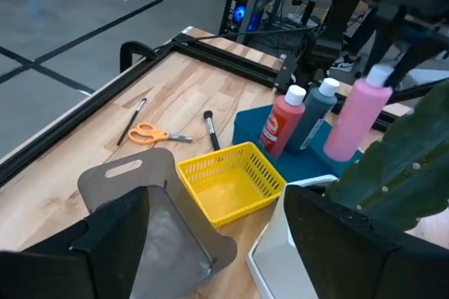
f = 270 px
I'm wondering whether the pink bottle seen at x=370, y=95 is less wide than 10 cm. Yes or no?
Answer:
Yes
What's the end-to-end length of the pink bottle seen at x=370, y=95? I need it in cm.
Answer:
About 16.8 cm
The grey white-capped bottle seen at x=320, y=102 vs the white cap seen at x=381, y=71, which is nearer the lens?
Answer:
The white cap
